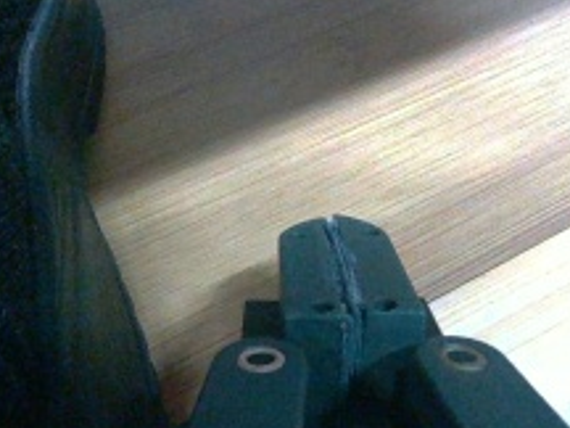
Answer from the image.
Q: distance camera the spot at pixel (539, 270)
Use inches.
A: The spot at pixel (539, 270) sits about 4.8 in away.
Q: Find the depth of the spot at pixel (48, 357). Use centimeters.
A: Roughly 8.2 cm from the viewpoint.
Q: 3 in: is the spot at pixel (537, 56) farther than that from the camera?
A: yes
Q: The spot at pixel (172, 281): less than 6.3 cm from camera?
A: no
